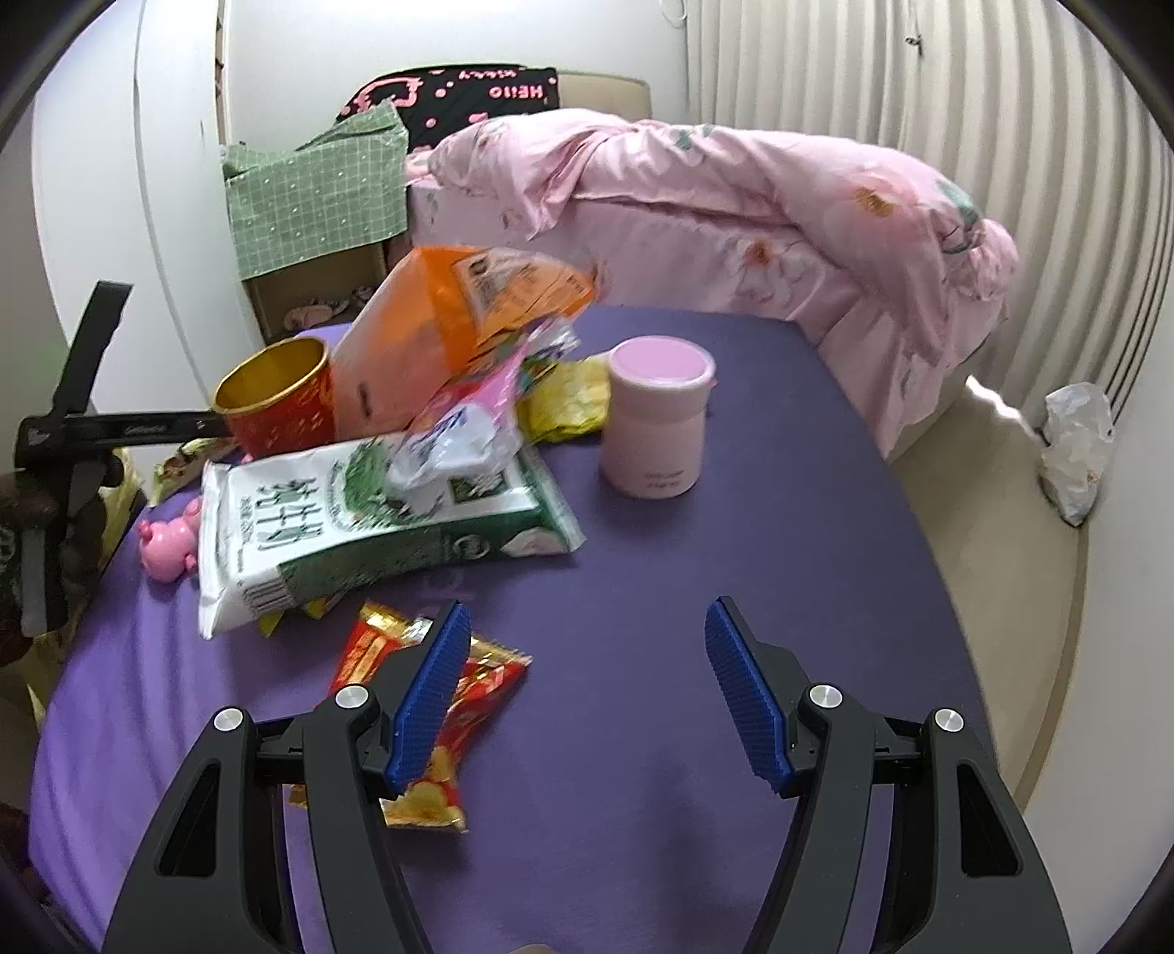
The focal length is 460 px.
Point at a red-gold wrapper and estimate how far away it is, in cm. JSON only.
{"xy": [430, 803], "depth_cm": 10.3}
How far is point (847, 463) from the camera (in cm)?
24.7
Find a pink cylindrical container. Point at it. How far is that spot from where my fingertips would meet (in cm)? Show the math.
Where the fingertips would meet: at (589, 619), depth ≈ 12.9 cm
Pink cylindrical container: at (662, 379), depth ≈ 18.9 cm
Ahead = object depth − fingertip depth = 18.9 − 12.9 = 6.0 cm
Right of the fingertips ≈ 3.2 cm
Down from the fingertips ≈ -8.6 cm
Distance = √(ahead² + right² + down²) = √(6.0² + 3.2² + (-8.6)²) = 11.0 cm
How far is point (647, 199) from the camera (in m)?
0.498
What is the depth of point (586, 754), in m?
0.141
